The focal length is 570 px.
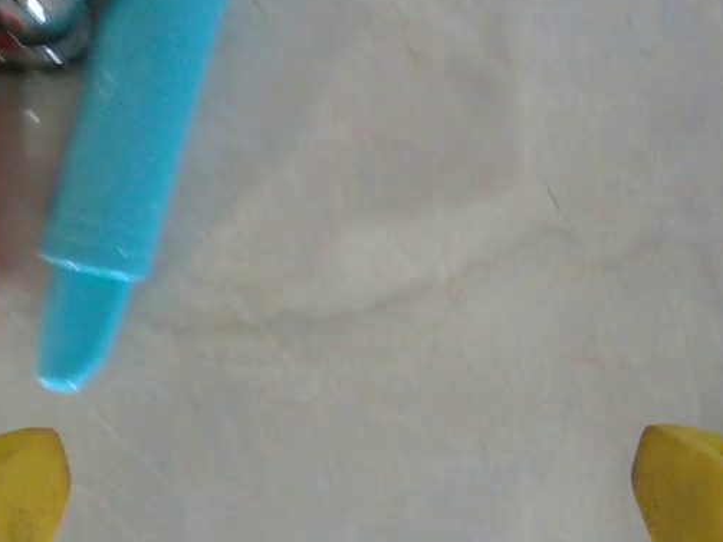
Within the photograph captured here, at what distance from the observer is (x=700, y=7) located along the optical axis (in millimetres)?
292

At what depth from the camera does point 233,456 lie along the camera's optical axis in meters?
0.201

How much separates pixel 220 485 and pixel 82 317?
0.080 meters

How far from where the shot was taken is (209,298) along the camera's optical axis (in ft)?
0.646

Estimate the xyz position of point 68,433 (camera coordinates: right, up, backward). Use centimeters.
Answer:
(-9.5, -5.2, -18.0)

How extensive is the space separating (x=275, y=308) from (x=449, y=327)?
0.243 ft

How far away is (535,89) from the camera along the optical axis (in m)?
0.251

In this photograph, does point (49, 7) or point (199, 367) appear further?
point (199, 367)

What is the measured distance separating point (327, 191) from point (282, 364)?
0.066 meters

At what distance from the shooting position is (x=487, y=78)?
0.790ft

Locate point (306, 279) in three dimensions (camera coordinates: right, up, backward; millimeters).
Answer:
(-20, -3, -211)

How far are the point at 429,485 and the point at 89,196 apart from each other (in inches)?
6.63

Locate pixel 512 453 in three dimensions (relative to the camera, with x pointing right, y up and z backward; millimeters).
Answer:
(65, -79, -249)

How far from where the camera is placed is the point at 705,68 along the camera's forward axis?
29.4 centimetres

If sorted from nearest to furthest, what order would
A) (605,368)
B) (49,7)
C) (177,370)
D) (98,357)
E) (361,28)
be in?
(49,7), (98,357), (177,370), (361,28), (605,368)

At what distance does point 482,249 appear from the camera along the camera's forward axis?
24.1 cm

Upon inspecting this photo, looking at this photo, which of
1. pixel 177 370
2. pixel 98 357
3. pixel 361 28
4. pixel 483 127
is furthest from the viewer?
pixel 483 127

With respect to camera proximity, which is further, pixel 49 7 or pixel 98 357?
pixel 98 357

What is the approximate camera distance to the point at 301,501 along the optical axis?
212 millimetres

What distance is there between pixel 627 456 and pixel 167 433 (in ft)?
0.696

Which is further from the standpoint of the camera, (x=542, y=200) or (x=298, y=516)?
(x=542, y=200)

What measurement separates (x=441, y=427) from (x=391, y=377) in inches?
1.26

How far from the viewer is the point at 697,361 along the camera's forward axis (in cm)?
29.3
